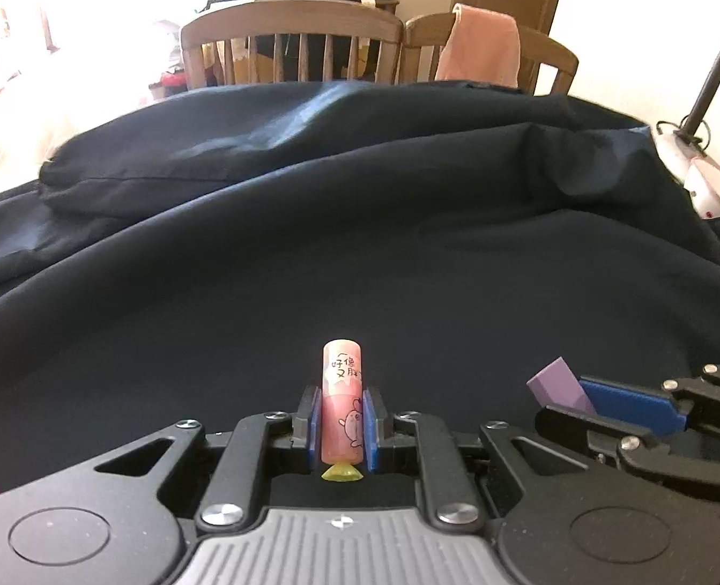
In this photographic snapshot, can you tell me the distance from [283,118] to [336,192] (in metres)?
0.10

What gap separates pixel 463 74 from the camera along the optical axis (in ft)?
2.54

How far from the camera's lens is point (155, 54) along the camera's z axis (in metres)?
2.10

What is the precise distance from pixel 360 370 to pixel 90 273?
15.5cm

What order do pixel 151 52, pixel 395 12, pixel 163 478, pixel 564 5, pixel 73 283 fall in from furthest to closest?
pixel 151 52 → pixel 395 12 → pixel 564 5 → pixel 73 283 → pixel 163 478

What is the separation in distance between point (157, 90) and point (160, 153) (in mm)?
2400

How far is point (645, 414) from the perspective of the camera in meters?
0.14

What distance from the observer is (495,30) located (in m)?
0.71

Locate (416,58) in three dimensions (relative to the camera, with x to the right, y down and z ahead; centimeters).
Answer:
(12.3, -49.1, 73.7)

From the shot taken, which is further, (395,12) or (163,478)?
(395,12)

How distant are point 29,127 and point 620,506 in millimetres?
3089

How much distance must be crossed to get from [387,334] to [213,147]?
17.9 cm

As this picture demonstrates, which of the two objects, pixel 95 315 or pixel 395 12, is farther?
pixel 395 12

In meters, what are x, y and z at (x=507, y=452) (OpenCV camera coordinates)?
(0.033, 0.035, 0.080)

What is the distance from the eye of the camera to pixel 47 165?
245 millimetres

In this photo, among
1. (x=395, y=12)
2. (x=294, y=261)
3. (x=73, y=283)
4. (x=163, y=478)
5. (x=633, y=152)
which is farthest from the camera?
(x=395, y=12)

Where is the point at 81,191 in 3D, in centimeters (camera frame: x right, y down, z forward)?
(-21.2, -7.9, 24.7)

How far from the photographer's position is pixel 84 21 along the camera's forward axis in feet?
8.71

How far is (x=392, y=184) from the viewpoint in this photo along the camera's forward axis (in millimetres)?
247

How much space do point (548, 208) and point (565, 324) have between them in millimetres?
105

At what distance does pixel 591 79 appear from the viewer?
792 millimetres

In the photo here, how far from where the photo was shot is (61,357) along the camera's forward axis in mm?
184
